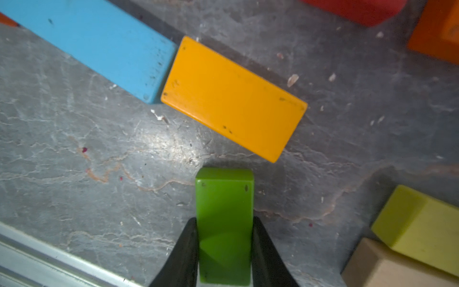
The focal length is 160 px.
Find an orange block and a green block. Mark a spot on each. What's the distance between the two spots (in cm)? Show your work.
Orange block: pixel (212, 90), depth: about 7.2 cm
Green block: pixel (223, 185), depth: about 8.0 cm
Difference across the image: about 4.2 cm
Depth difference = 8.0 - 7.2 = 0.8 cm
Straight-line distance = sqrt(difference across the image^2 + depth difference^2) = sqrt(4.2^2 + 0.8^2) = 4.3 cm
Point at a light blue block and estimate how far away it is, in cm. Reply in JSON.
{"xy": [88, 28], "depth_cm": 7.2}
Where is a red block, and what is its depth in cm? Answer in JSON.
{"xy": [367, 12], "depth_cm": 6.6}
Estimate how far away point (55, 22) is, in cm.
7.3
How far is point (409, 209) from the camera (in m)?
0.08
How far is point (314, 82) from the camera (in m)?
0.08
